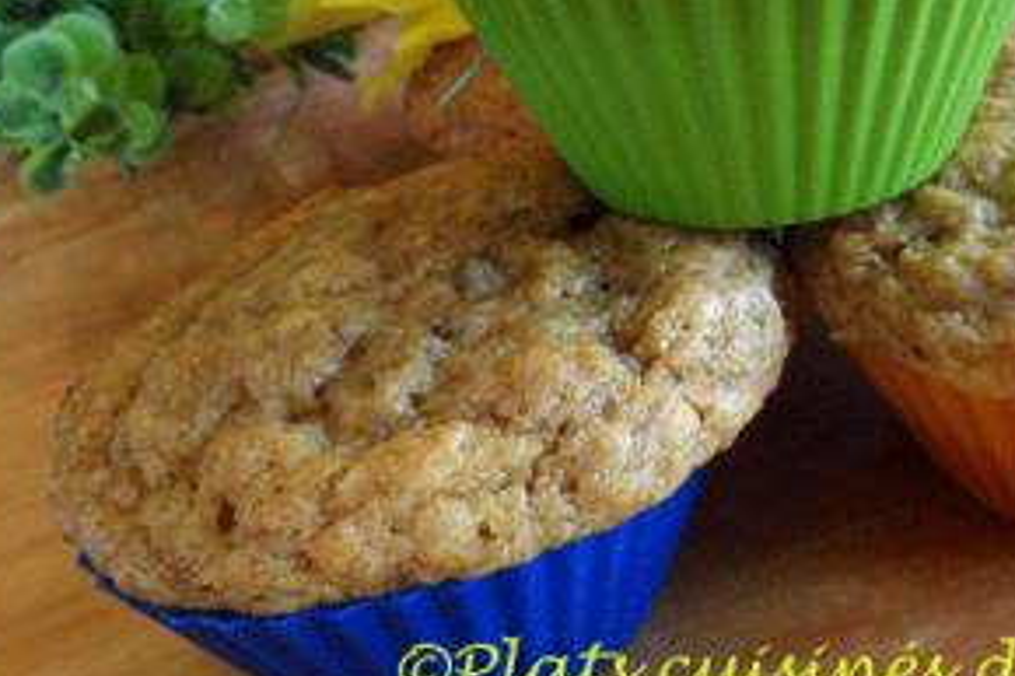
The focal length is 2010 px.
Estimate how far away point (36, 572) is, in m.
0.25
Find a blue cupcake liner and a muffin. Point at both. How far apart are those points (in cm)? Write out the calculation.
Blue cupcake liner: pixel (446, 625), depth ~ 21.1 cm
Muffin: pixel (418, 439), depth ~ 20.6 cm
Offset across the image ~ 2.0 cm
Depth offset = 21.1 - 20.6 = 0.5 cm
Distance = sqrt(offset across the image**2 + depth offset**2) = sqrt(2.0**2 + 0.5**2) = 2.1 cm
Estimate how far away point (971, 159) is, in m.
0.25
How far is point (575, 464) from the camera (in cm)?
20.5
